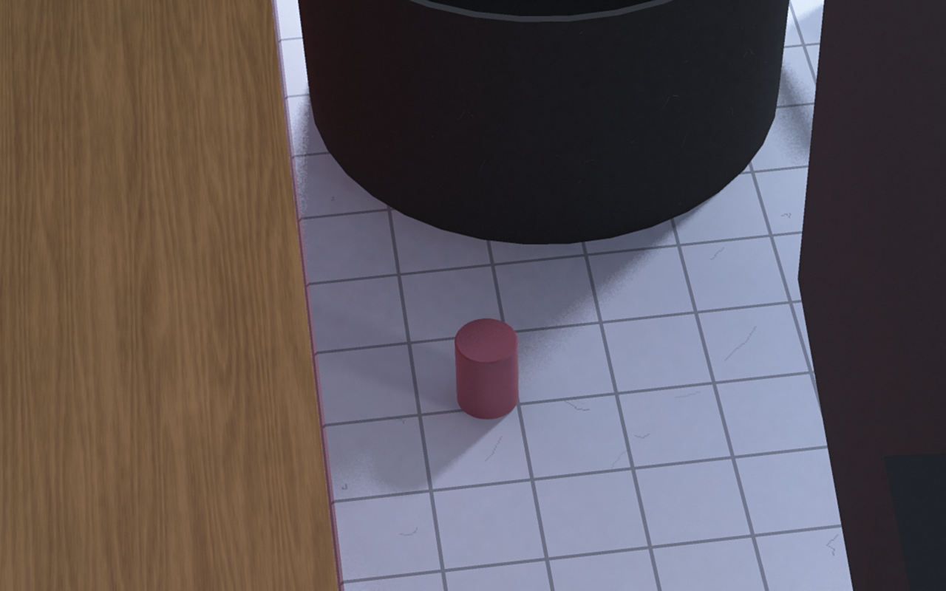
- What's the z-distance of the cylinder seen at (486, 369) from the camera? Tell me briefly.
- Depth: 94.1 cm.
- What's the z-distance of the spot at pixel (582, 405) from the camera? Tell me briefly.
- Depth: 96.6 cm.
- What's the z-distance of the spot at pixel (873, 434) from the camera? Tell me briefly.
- Depth: 75.6 cm.
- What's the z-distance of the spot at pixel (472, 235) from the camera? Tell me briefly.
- Depth: 102.7 cm.
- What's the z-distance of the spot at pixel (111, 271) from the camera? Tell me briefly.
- Depth: 202.7 cm.
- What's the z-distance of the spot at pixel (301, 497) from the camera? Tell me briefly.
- Depth: 186.6 cm.
